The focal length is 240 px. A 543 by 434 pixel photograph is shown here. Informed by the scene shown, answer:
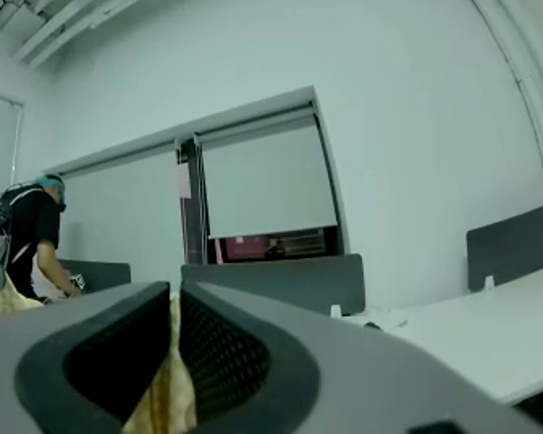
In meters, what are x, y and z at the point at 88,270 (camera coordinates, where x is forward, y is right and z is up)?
(1.257, -1.102, -0.394)

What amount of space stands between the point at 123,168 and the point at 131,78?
2.136 ft

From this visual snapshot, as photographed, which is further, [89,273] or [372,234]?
[89,273]

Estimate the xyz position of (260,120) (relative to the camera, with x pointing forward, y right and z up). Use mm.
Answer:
(1314, -38, 533)

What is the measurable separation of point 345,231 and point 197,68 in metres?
1.169

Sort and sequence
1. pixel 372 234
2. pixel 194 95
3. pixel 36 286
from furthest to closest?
1. pixel 36 286
2. pixel 194 95
3. pixel 372 234

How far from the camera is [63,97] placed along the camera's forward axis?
1408 millimetres

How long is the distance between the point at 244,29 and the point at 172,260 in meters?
1.429

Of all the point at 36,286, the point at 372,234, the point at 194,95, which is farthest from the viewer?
the point at 36,286

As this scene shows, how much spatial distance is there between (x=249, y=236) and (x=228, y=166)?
1.338 feet

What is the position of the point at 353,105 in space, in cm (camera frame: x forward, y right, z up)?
(108.0, 39.4, 48.2)

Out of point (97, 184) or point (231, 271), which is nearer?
point (231, 271)

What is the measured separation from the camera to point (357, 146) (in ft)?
3.552

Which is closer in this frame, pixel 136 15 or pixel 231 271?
pixel 231 271

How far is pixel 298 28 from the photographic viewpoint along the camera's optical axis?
1.105 metres

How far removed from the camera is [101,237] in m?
1.464

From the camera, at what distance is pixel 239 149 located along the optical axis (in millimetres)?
1357

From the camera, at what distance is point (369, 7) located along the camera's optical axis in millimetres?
1044

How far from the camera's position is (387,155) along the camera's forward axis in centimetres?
106.6

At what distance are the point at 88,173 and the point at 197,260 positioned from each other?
112.9 cm

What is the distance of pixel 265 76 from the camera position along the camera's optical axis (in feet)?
3.734

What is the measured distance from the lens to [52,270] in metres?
0.817

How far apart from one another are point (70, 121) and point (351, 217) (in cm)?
205.0
